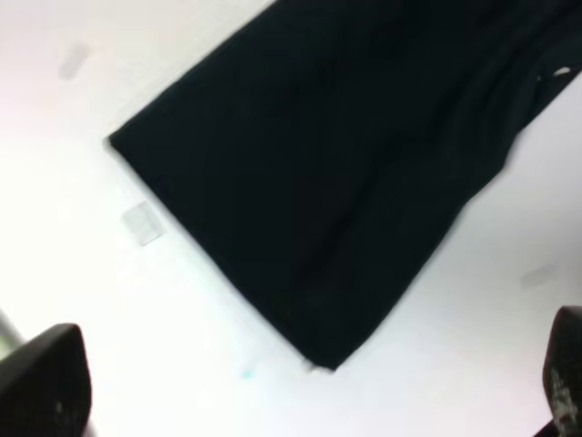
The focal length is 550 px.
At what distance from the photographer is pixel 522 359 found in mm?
394

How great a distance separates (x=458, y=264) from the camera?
0.40m

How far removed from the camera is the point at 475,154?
0.40 meters

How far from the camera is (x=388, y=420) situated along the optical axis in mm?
392

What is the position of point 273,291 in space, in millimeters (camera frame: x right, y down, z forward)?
(-12, 53, 388)

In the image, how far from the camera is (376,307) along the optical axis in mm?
391

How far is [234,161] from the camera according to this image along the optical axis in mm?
396

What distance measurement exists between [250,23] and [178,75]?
66mm

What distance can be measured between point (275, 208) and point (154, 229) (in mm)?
92

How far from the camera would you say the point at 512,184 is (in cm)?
40.5

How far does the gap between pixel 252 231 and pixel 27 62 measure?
212mm

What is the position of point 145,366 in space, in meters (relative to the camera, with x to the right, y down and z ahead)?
(-0.103, 0.107, 0.397)

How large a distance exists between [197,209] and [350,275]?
11.9 centimetres

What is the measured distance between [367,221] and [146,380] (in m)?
0.19

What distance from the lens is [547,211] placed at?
1.319ft

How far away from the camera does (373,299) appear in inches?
15.32

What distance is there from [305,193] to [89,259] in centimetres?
16.4

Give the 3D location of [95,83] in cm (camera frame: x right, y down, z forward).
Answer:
(-14.4, -9.8, 41.5)
